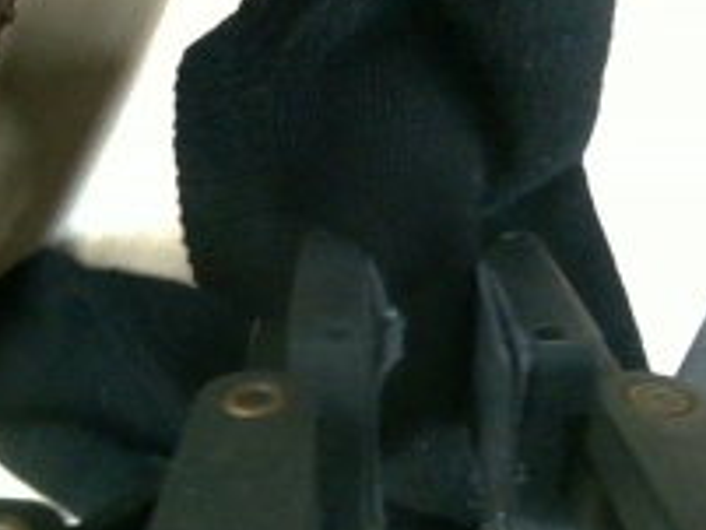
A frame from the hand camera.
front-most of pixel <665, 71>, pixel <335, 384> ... pixel <335, 384>
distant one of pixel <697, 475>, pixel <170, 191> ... pixel <170, 191>
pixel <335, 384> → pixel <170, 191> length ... 9.8 centimeters
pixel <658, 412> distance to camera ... 7.1 centimeters
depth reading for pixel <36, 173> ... 15.6 centimeters
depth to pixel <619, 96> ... 18.1 centimeters
